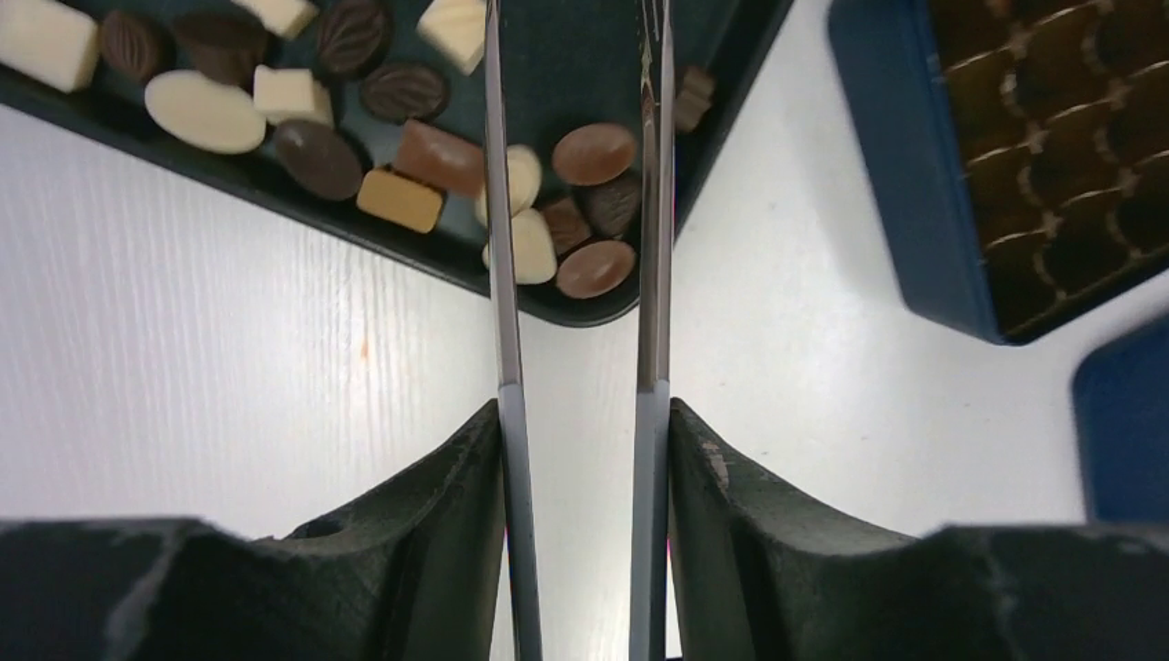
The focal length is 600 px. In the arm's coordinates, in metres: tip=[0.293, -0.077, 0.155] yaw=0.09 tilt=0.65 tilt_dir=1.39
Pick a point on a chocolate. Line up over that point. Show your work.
Chocolate: pixel (319, 159)
Going straight down, the gripper lands at: (534, 305)
Offset right in the image ≈ -0.083 m
Offset up in the image ≈ 0.064 m
Image right, in the arm's axes = (cos(yaw), sin(yaw)) = (cos(0.09), sin(0.09)) = (0.996, 0.090)
Image up, in the arm's axes = (-sin(yaw), cos(yaw)) = (-0.090, 0.996)
Move = offset right × image right + offset up × image up = -0.083 × (0.996, 0.090) + 0.064 × (-0.090, 0.996) = (-0.088, 0.056) m
Goal = tip + move = (0.293, -0.077) + (-0.088, 0.056) = (0.205, -0.021) m
Length of the move = √((-0.088)² + 0.056²) = 0.104 m
Lined up to begin with (within 0.02 m)? 0.104 ≥ 0.02, so no
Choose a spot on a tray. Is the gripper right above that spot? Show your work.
Tray: pixel (570, 40)
Going straight down, the gripper lands at: (534, 305)
Offset right in the image ≈ 0.021 m
Offset up in the image ≈ 0.112 m
Image right, in the arm's axes = (cos(yaw), sin(yaw)) = (cos(0.09), sin(0.09)) = (0.996, 0.090)
Image up, in the arm's axes = (-sin(yaw), cos(yaw)) = (-0.090, 0.996)
Move = offset right × image right + offset up × image up = 0.021 × (0.996, 0.090) + 0.112 × (-0.090, 0.996) = (0.011, 0.113) m
Goal = tip + move = (0.293, -0.077) + (0.011, 0.113) = (0.304, 0.036) m
Length of the move = √(0.011² + 0.113²) = 0.114 m
Lined up (within 0.02 m)? 0.114 ≥ 0.02, so no
